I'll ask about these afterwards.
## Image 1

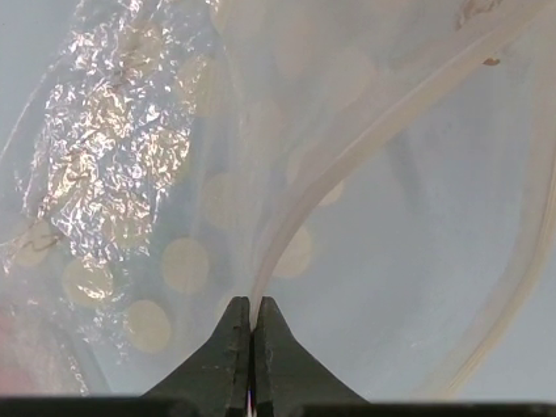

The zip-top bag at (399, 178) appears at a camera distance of 246 mm.
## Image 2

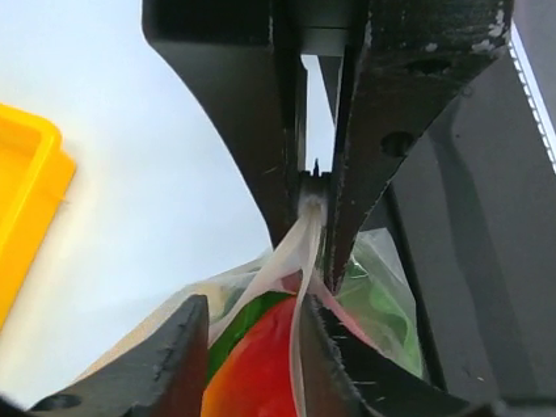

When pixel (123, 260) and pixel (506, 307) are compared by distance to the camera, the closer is pixel (506, 307).
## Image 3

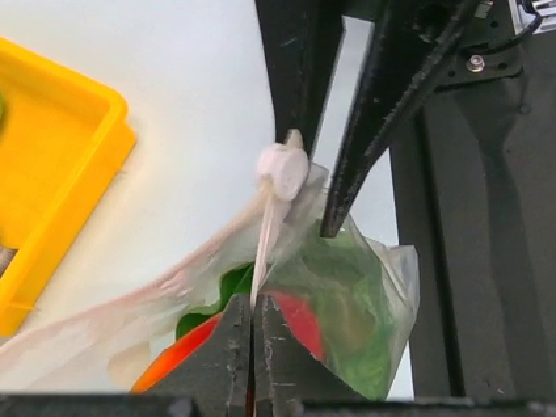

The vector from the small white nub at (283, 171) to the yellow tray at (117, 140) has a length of 335 mm.
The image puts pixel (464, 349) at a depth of 365 mm.
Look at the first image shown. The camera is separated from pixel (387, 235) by 248 mm.
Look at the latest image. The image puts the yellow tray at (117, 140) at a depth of 449 mm.
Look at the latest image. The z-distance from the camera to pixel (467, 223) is 395 mm.
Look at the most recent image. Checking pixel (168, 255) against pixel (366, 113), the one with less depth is pixel (366, 113).
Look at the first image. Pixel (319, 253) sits 252 mm from the camera.
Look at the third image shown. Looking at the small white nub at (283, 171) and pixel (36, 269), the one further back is pixel (36, 269).
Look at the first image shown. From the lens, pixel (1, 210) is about 285 mm away.
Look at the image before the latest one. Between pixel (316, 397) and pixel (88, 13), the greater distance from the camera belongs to pixel (88, 13).
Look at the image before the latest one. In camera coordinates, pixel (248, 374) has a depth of 147 mm.
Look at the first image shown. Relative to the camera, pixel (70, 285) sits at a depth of 274 mm.
